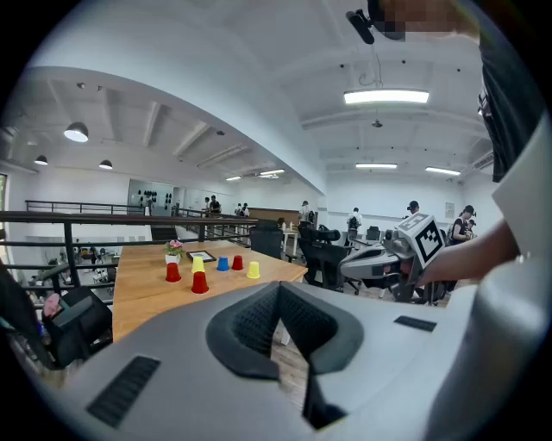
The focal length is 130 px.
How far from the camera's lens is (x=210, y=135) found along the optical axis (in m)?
3.484

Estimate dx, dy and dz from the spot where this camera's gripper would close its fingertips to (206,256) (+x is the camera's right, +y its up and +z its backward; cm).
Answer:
(-49.3, -20.7, -72.3)

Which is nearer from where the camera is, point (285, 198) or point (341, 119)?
point (341, 119)

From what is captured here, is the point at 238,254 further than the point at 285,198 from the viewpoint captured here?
No

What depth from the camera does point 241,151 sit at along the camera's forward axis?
4.394 metres

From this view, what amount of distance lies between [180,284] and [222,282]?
190 millimetres

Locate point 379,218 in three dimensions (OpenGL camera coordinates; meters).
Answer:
(3.675, 0.033, -3.873)

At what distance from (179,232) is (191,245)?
4392mm

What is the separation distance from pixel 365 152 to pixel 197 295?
4.947 metres

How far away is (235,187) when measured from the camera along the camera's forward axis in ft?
19.156

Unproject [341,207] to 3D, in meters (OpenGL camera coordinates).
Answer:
(2.437, 0.454, -4.535)

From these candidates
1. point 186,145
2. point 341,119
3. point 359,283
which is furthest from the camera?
point 186,145

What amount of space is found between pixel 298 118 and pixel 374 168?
318.9cm

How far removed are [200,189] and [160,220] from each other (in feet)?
17.432

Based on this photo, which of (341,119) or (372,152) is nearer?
(341,119)

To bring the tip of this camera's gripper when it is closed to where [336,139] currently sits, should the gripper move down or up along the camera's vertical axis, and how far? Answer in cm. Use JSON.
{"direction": "up", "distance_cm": 233.5}

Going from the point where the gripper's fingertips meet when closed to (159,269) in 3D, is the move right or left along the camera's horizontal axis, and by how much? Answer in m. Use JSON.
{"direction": "left", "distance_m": 0.621}

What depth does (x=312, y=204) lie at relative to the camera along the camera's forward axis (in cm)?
506.4

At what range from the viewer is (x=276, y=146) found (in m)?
2.124

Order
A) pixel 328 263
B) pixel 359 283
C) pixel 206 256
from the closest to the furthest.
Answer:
1. pixel 206 256
2. pixel 328 263
3. pixel 359 283

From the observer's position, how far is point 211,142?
3.866 meters

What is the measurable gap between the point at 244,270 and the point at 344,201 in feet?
15.543

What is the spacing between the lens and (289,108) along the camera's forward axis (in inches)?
91.19

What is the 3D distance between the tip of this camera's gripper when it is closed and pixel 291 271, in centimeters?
74.9

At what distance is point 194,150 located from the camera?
4311 mm

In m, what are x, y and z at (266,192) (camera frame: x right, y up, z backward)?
(-0.441, 1.232, -5.864)

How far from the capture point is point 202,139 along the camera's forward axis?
11.907ft
